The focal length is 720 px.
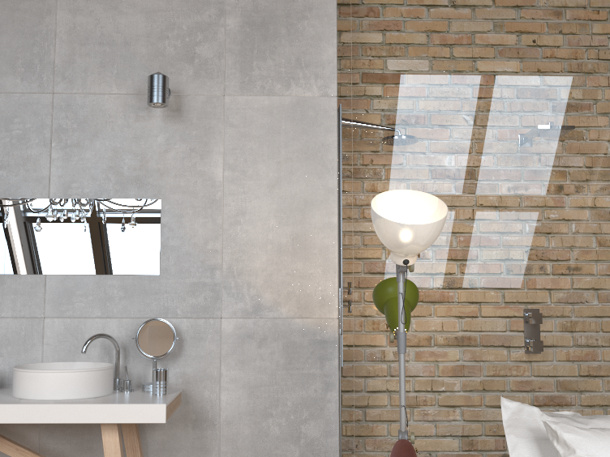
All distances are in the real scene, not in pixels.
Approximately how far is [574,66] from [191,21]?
1872 millimetres

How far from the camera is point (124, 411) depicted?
292 centimetres

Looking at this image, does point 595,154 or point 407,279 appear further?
point 595,154

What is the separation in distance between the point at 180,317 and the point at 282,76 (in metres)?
1.32

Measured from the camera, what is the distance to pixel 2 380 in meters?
3.46

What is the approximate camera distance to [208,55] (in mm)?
3674

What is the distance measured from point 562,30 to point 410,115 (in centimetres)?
77

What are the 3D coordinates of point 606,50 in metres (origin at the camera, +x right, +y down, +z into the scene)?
(1.30, -0.77, 3.12)

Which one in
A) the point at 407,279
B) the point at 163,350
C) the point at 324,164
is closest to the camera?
the point at 407,279

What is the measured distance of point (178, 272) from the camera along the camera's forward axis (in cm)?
355

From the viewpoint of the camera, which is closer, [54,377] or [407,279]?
[407,279]

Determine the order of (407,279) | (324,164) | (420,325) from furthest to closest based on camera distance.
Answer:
(324,164), (420,325), (407,279)

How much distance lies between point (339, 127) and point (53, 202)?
1525mm

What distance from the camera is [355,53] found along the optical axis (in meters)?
3.06

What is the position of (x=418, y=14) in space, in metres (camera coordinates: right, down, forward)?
(0.49, -0.92, 3.09)

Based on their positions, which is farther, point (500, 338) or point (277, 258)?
point (277, 258)

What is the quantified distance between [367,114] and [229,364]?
1.39 meters

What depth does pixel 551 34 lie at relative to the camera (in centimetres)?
311

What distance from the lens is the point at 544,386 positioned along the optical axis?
296cm

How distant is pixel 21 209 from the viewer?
3540mm

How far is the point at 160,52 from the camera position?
12.0 feet

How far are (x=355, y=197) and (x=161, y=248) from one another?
111 cm

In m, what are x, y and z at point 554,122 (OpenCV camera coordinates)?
(1.06, -0.45, 3.07)
